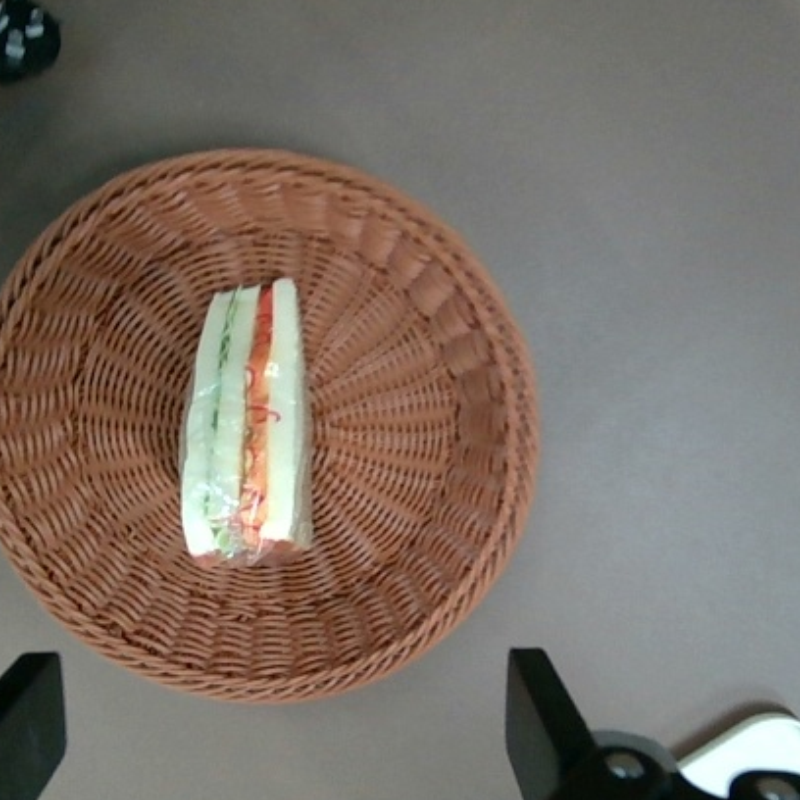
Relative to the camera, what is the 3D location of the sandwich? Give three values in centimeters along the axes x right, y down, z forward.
(-6.4, 0.6, 35.3)
